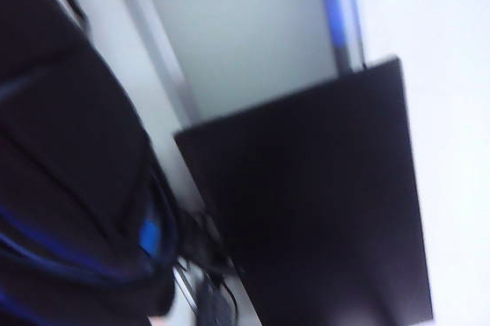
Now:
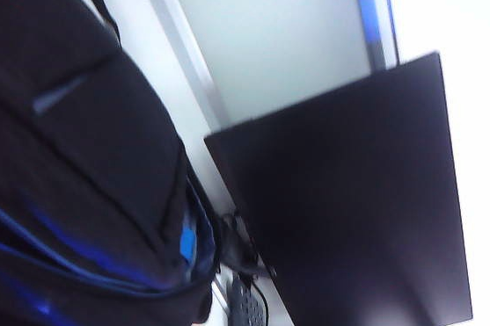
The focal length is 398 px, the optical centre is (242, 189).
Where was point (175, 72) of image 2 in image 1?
[146, 69]
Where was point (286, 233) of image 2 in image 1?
[254, 232]
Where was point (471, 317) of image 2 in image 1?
[431, 317]
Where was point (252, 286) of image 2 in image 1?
[222, 286]
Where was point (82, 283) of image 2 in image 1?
[31, 268]
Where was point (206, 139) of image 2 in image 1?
[176, 137]
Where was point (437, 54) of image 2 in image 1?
[399, 60]
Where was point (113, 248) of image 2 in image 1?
[62, 232]
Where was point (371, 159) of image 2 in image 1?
[337, 160]
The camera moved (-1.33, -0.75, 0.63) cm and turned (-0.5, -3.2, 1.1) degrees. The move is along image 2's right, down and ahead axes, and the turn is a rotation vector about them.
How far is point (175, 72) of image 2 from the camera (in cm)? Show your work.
In image 1: (146, 69)
Lens distortion: small
Without the rotation = (146, 69) rotated by (0.5, 3.2, -1.1) degrees = (167, 68)
Disparity in x = 167 − 175 = -8 px, too small to triangulate
Estimated depth ≈ 59.3 cm
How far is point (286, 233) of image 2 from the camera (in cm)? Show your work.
In image 1: (254, 232)
Lens distortion: small
Without the rotation = (254, 232) rotated by (0.5, 3.2, -1.1) degrees = (277, 228)
Disparity in x = 277 − 286 = -9 px, too small to triangulate
Estimated depth ≈ 63.9 cm
